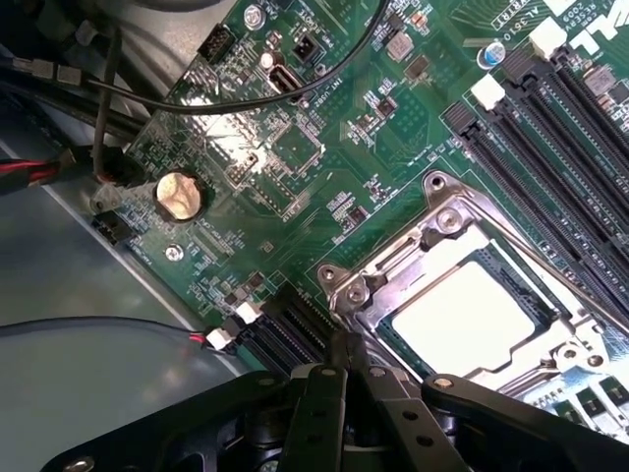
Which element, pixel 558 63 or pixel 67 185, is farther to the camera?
pixel 67 185

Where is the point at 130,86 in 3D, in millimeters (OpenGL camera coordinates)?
(-83, 70, -173)

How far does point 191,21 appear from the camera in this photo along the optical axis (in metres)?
0.157

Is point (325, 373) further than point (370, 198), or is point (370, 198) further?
point (370, 198)

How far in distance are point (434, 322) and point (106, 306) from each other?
5.18 inches

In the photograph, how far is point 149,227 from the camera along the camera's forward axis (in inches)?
6.88

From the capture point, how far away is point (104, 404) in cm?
12.9

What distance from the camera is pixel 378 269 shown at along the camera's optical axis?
5.99 inches

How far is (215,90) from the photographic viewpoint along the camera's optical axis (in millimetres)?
150

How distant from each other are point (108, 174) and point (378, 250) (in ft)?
0.355

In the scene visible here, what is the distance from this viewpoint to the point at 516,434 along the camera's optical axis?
0.083 m

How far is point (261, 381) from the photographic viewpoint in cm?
10.5

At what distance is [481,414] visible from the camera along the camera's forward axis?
0.091 meters

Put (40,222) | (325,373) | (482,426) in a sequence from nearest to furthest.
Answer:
(482,426) → (325,373) → (40,222)

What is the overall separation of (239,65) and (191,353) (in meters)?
0.121

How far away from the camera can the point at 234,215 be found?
0.540 ft

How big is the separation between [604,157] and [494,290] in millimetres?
58

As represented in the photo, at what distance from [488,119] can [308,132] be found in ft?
0.208

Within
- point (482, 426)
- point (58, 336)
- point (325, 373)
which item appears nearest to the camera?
point (482, 426)

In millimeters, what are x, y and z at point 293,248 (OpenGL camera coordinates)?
(-9, -3, -164)

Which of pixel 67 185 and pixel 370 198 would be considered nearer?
pixel 370 198

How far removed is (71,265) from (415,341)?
0.467 feet

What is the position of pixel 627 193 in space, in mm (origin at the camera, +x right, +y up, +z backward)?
(107, 16, -130)
